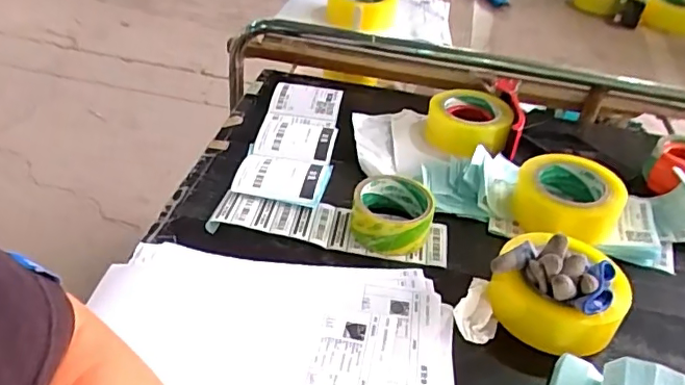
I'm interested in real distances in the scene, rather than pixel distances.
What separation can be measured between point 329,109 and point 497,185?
0.285 metres

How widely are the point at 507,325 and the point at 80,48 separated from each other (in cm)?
251.6

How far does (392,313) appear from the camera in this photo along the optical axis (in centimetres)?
55.8

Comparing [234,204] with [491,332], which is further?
[234,204]

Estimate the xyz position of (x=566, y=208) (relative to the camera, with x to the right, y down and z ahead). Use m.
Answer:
(0.254, 0.018, 0.659)

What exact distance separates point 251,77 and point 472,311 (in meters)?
0.623

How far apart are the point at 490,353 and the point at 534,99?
0.565 metres

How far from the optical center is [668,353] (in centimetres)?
55.7

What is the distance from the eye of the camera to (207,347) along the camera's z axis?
1.719 ft

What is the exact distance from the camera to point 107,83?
2419mm

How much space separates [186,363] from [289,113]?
43.1 cm

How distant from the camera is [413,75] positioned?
963 mm

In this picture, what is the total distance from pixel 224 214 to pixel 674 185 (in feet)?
1.885

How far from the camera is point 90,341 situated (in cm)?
31.2

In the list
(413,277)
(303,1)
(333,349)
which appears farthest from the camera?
(303,1)

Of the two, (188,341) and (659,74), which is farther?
(659,74)

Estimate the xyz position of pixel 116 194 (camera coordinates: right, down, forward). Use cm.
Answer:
(-72.4, 0.5, 186.3)

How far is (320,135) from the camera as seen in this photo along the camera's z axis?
31.58 inches

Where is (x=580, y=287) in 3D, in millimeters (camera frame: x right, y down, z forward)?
(218, 87, 534)

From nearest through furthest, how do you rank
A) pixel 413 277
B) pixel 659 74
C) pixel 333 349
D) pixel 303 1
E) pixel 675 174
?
pixel 333 349 < pixel 413 277 < pixel 675 174 < pixel 659 74 < pixel 303 1

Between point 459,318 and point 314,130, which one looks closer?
point 459,318

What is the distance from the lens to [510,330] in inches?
22.09

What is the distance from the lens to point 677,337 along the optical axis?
22.85 inches
